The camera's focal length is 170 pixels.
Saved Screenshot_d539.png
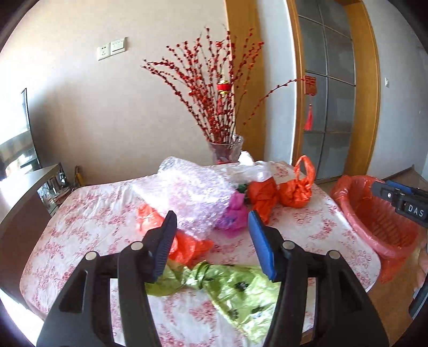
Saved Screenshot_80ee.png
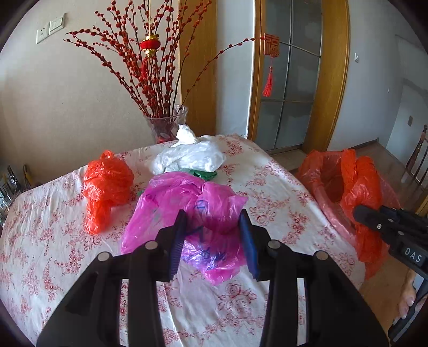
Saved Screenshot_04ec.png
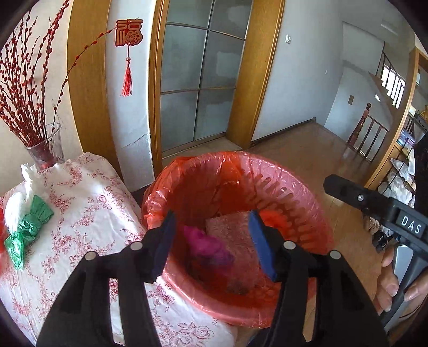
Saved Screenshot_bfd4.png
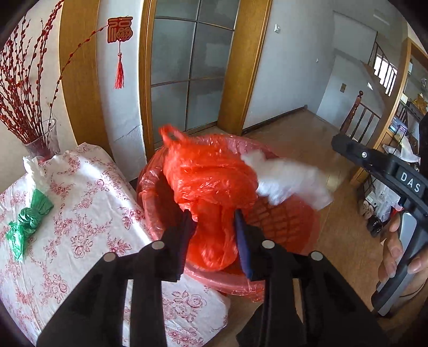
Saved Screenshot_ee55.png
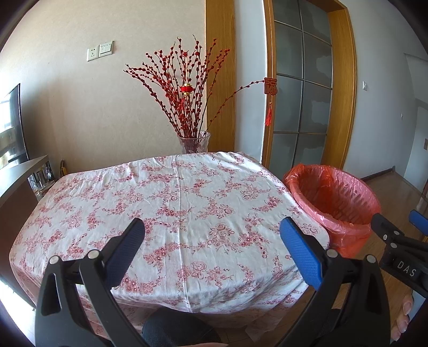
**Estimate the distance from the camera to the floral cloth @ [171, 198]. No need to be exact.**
335 millimetres

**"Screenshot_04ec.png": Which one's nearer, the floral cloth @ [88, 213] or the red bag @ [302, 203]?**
the floral cloth

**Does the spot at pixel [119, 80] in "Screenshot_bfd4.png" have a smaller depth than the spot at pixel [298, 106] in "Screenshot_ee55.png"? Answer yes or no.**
yes

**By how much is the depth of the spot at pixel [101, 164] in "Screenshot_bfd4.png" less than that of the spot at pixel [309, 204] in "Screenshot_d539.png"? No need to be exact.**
57 millimetres

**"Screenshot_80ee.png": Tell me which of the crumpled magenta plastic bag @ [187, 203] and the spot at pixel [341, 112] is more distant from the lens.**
the spot at pixel [341, 112]

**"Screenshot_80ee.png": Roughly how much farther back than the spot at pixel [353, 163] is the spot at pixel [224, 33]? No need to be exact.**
384 millimetres

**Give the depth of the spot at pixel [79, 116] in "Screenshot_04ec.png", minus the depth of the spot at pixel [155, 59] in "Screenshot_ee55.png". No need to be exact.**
-187 millimetres

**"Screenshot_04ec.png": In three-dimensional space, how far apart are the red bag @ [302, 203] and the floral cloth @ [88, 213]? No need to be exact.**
361 millimetres

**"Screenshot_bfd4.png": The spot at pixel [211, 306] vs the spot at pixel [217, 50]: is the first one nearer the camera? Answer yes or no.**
yes

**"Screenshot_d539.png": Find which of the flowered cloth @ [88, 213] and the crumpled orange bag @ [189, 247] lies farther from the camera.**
the flowered cloth

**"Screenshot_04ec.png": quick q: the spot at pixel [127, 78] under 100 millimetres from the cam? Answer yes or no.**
no

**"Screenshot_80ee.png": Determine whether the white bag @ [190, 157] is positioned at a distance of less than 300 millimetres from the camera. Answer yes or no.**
yes

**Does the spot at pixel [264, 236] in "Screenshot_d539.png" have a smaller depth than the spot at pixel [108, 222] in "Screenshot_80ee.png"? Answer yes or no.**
yes

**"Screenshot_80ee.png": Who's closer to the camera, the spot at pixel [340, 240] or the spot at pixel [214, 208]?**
the spot at pixel [214, 208]

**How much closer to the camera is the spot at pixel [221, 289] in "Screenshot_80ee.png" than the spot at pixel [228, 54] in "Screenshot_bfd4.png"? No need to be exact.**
1068 millimetres

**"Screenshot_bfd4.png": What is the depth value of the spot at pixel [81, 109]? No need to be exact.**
480 millimetres

